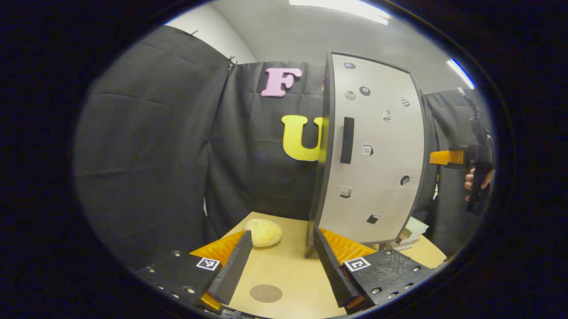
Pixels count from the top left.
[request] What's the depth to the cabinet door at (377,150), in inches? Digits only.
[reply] 14.6
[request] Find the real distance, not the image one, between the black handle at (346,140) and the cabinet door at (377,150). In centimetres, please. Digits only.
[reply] 11.3
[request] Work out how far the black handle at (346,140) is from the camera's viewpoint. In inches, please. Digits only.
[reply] 14.9
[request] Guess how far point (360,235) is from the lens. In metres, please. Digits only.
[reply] 0.410
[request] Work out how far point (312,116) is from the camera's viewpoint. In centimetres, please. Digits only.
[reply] 87.0
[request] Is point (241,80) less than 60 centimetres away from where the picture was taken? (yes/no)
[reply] No.
